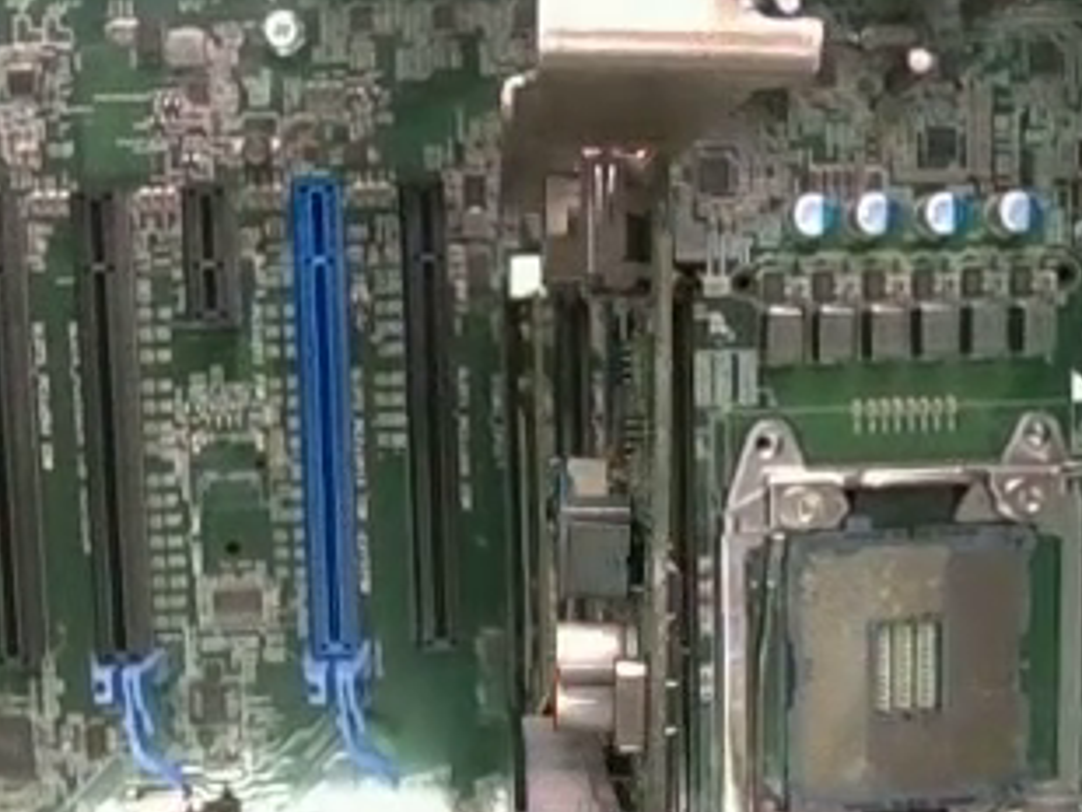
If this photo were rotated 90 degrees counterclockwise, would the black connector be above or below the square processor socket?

below

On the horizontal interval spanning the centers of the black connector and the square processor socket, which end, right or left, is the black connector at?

left

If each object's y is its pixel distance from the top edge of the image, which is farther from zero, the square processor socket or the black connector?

the square processor socket

